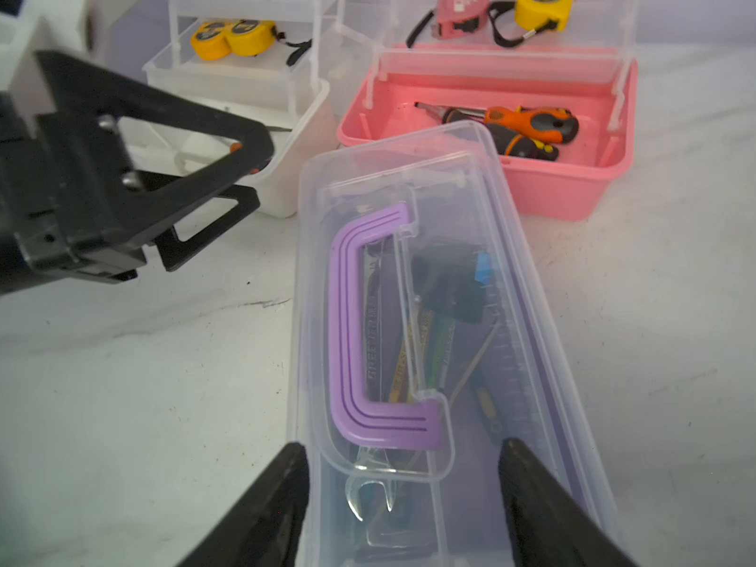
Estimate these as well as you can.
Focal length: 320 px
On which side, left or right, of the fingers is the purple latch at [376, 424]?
Left.
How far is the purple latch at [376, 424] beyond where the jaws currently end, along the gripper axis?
1.8 inches.
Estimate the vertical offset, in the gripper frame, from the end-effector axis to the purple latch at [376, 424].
1.5 inches down.
